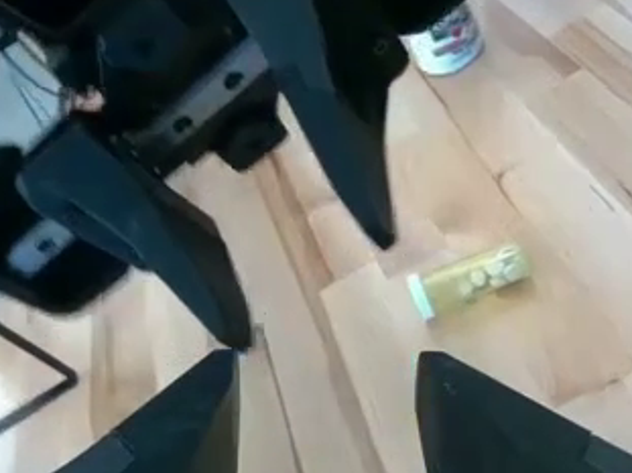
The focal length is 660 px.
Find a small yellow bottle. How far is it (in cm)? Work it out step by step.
Position in the image: (472, 279)
Edge pixels: (414, 299), (526, 263)
Span in the image = sqrt((526 - 414)^2 + (299 - 263)^2) = 118 px
True span ≈ 6.4 cm
Depth = focal length * true span / span in the image = 660 * 6.4 / 118 = 35.8 cm
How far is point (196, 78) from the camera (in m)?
0.19
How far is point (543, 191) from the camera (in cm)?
39.0
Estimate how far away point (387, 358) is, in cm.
37.8
